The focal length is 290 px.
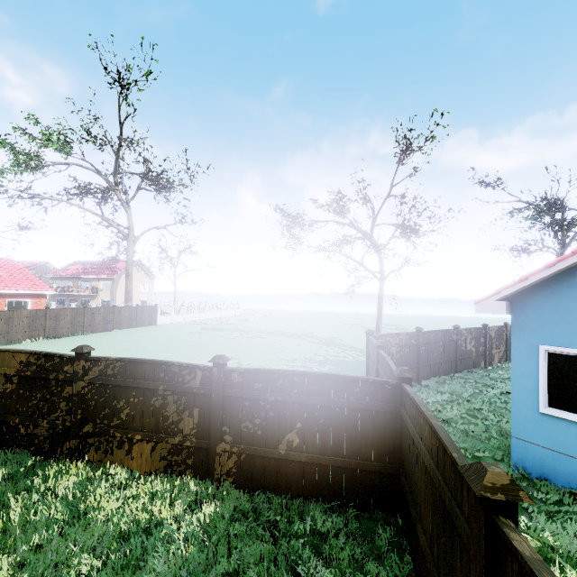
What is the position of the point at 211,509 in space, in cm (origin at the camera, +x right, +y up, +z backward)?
(-131, -375, -489)

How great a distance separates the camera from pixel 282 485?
5.25 m

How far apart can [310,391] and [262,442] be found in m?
1.32

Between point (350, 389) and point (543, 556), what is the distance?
3.57 meters

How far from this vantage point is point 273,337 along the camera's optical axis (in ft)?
88.8

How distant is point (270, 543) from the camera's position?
418cm

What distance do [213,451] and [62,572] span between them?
2355mm

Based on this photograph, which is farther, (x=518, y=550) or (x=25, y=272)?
(x=25, y=272)

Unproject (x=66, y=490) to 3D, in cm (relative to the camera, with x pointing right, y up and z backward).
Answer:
(-409, -373, -531)

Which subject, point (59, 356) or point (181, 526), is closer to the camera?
point (181, 526)

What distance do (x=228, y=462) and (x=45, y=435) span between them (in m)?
4.21

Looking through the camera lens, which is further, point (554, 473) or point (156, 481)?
point (554, 473)

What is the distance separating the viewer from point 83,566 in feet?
12.1

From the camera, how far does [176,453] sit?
5672mm

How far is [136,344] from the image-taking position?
21.1 meters

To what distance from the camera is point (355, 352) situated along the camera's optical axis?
2133 centimetres

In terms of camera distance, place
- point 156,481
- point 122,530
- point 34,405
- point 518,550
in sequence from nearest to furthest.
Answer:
point 518,550 < point 122,530 < point 156,481 < point 34,405

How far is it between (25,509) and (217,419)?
3.16 metres

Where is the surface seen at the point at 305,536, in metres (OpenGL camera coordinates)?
(0.24, -3.56, -4.14)

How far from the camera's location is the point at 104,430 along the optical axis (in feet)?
19.5

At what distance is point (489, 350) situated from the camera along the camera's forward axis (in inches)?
675

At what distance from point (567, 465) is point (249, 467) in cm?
626

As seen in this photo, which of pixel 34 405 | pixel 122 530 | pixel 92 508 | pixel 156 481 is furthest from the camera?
pixel 34 405
